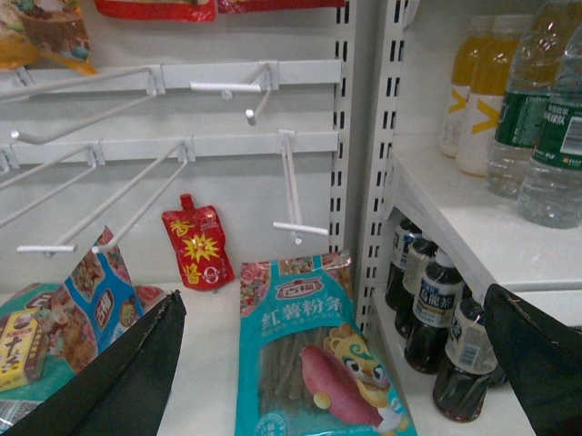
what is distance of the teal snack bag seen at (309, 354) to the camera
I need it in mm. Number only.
464

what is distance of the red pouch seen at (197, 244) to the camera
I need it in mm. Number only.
619

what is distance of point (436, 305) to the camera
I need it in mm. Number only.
491

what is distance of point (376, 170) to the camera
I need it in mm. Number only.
606

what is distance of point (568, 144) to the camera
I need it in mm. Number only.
322

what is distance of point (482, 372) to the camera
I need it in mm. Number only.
437

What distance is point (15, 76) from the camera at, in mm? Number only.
457

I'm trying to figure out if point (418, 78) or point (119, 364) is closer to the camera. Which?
point (119, 364)

